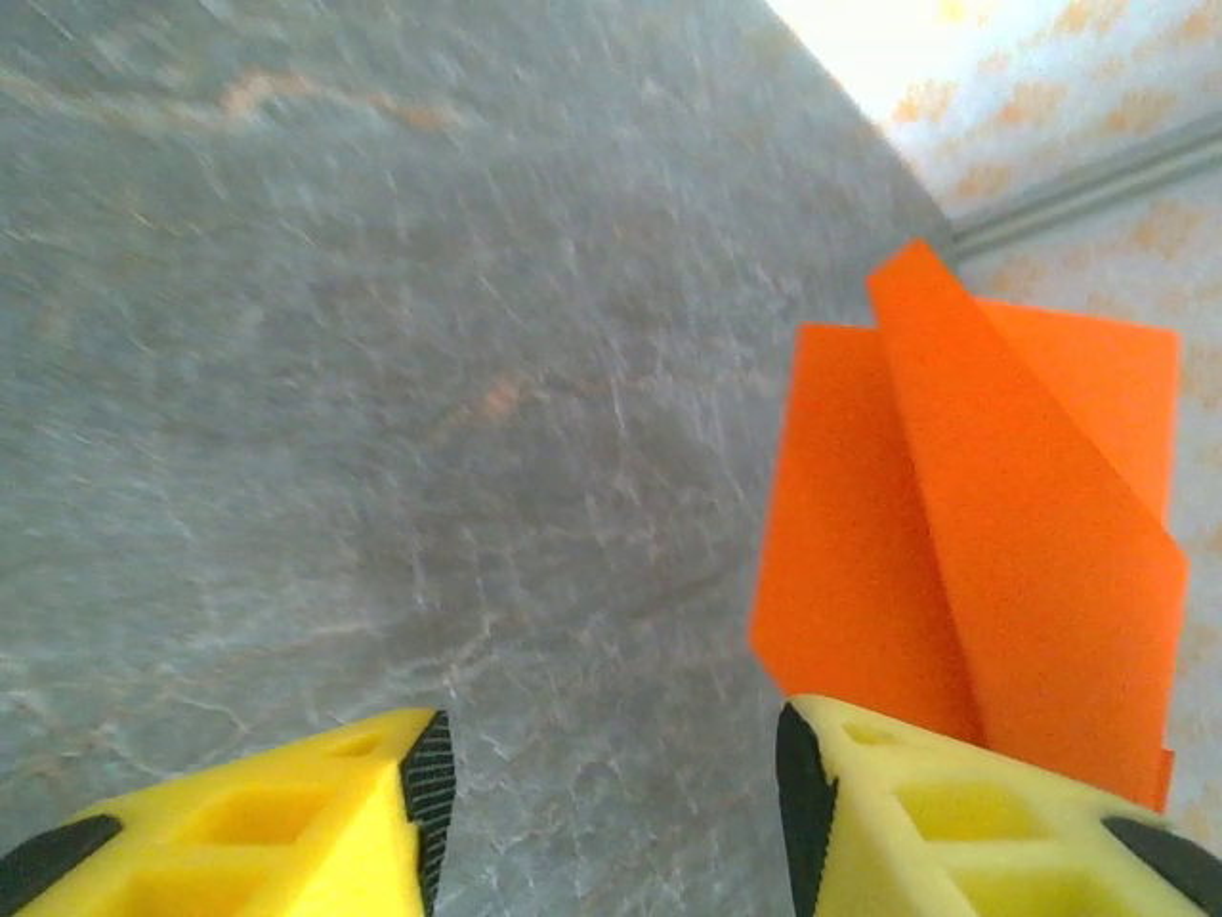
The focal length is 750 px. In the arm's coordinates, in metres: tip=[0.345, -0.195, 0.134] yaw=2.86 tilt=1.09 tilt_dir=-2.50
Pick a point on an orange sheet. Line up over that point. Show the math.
Orange sheet: at (974, 574)
Spot straight below the gripper: (214, 732)
Gap right in the image ≈ 0.111 m
Gap up in the image ≈ 0.033 m
Image right, in the arm's axes = (cos(yaw), sin(yaw)) = (cos(2.86), sin(2.86)) = (-0.961, 0.278)
Image up, in the arm's axes = (-sin(yaw), cos(yaw)) = (-0.278, -0.961)
Move = gap right × image right + gap up × image up = 0.111 × (-0.961, 0.278) + 0.033 × (-0.278, -0.961) = (-0.116, -0.001) m
New position = tip + move = (0.345, -0.195) + (-0.116, -0.001) = (0.229, -0.196) m
Length of the move = √((-0.116)² + (-0.001)²) = 0.116 m
Lined up already (within 0.02 m)? 0.116 ≥ 0.02, so no
